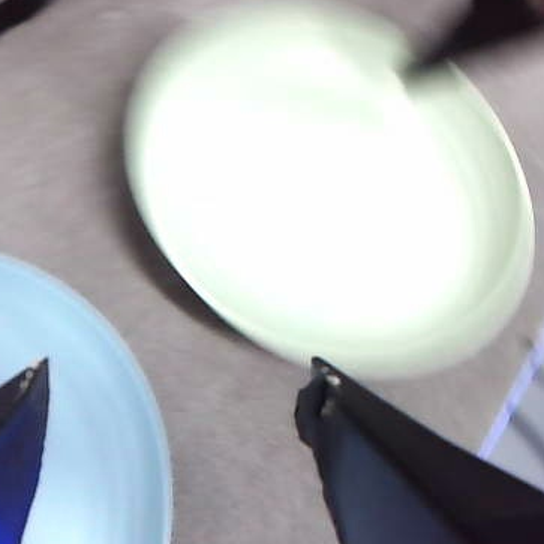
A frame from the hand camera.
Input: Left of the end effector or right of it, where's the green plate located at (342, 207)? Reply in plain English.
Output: That's right.
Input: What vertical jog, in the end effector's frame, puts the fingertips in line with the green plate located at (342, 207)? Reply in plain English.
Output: Move the gripper 3.6 cm down.
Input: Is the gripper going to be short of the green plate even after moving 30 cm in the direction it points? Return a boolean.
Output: False
